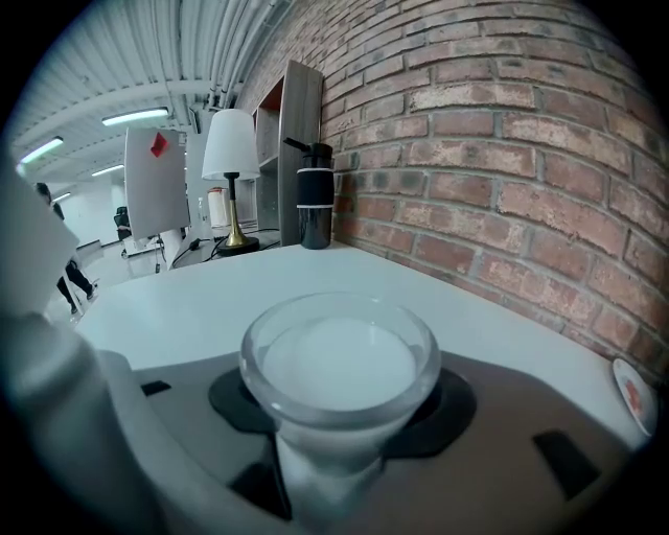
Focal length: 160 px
nearer item, the point at (x=257, y=176) vs the point at (x=320, y=167) - the point at (x=320, y=167)
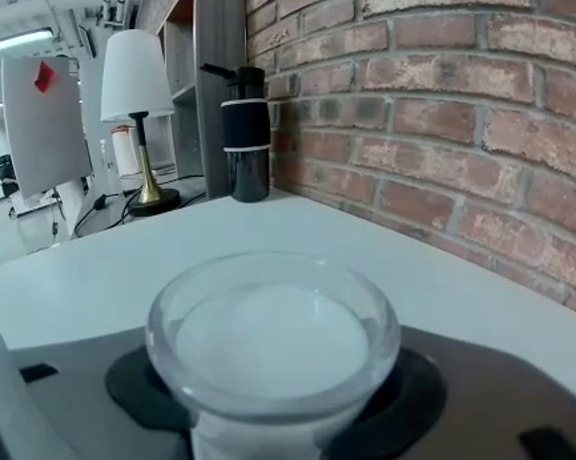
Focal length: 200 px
nearer item, the point at (x=444, y=302) vs the point at (x=402, y=220) - the point at (x=444, y=302)
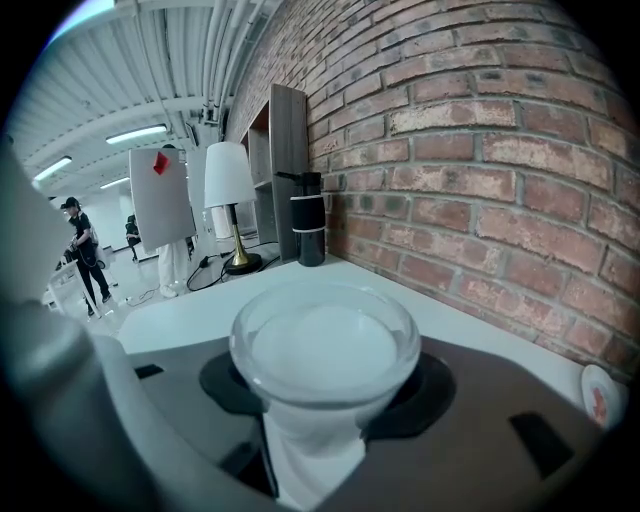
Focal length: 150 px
nearer item, the point at (x=230, y=127) vs the point at (x=345, y=132) - the point at (x=345, y=132)
